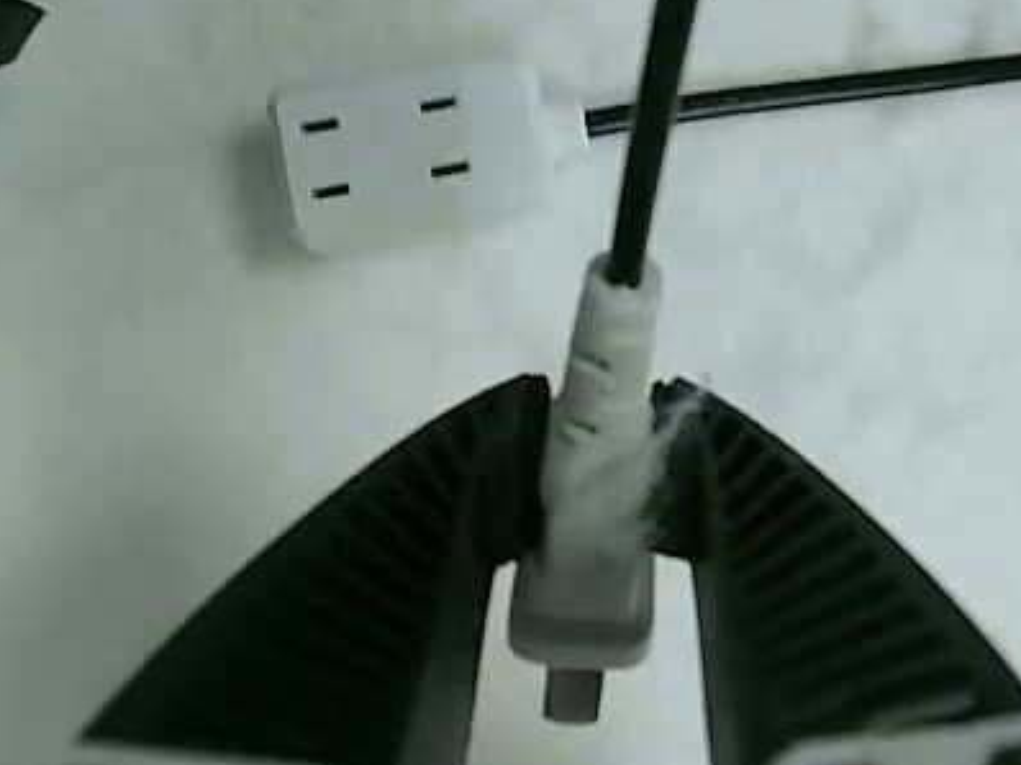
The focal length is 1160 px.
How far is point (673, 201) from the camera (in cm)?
22.6
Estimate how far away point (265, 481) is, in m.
0.224
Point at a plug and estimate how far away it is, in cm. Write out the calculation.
Position in the image: (439, 152)
Opposite edges: (284, 176), (582, 124)
Size in the image = √((582 − 284)² + (176 − 124)²) = 303 px
Actual size ≈ 5.9 cm
Depth = focal length × actual size / size in the image = 1160 × 5.9 / 303 = 22.6 cm
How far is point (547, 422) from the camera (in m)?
0.130
